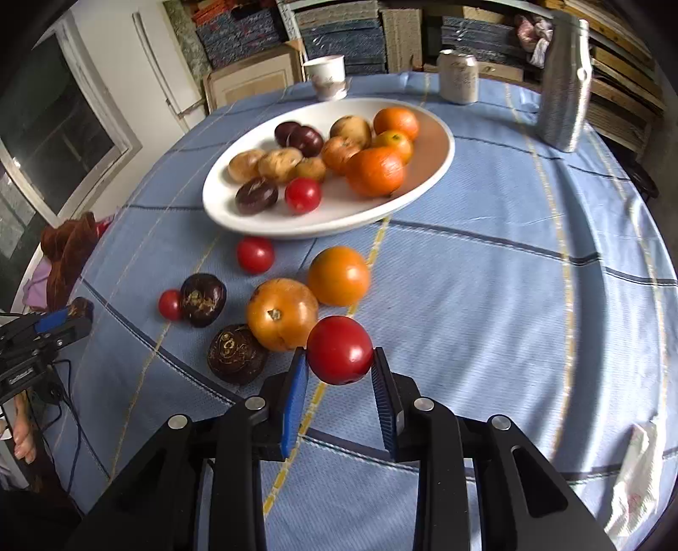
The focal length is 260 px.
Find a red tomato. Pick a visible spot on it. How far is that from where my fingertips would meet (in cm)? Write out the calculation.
Where the fingertips would meet: at (343, 360), depth ≈ 12.9 cm
Red tomato: at (340, 350), depth ≈ 11.2 cm
Forward = object depth − fingertip depth = 11.2 − 12.9 = -1.7 cm
Right of the fingertips ≈ -0.1 cm
Down from the fingertips ≈ -1.0 cm
Straight-line distance = √(forward² + right² + down²) = √((-1.7)² + (-0.1)² + (-1.0)²) = 2.0 cm
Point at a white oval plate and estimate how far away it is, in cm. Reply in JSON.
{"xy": [441, 144], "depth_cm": 20.1}
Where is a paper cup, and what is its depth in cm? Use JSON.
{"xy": [326, 76], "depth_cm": 33.9}
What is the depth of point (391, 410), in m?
0.07
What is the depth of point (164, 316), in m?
0.19
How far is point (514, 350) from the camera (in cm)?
13.4
